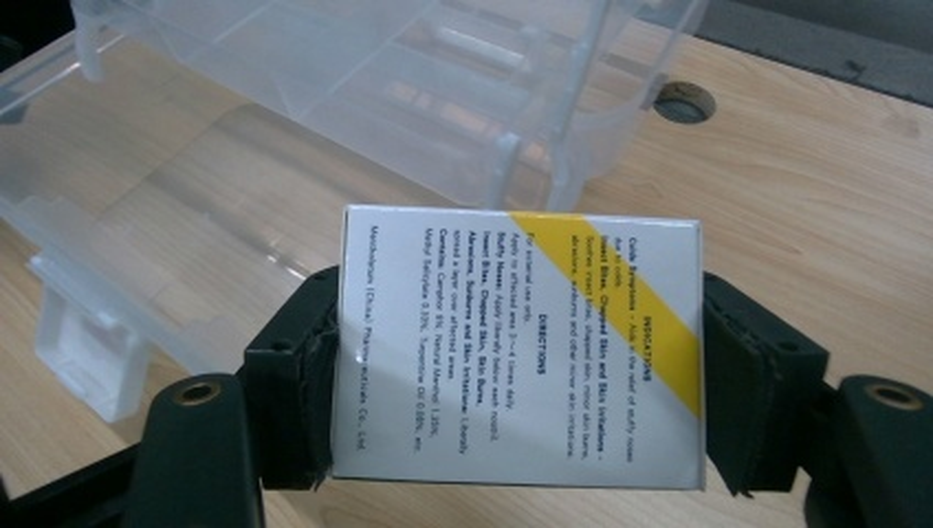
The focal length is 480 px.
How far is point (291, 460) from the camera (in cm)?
6.8
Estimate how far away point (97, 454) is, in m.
0.263
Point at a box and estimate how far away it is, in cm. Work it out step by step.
Position in the image: (520, 361)
Edges: (343, 341), (701, 354)
Size in pixels = sqrt((701 - 343)^2 + (354 - 341)^2) = 358 px
True size ≈ 5.7 cm
Depth = focal length * true size / size in pixels = 480 * 5.7 / 358 = 7.6 cm
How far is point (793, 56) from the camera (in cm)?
127.9
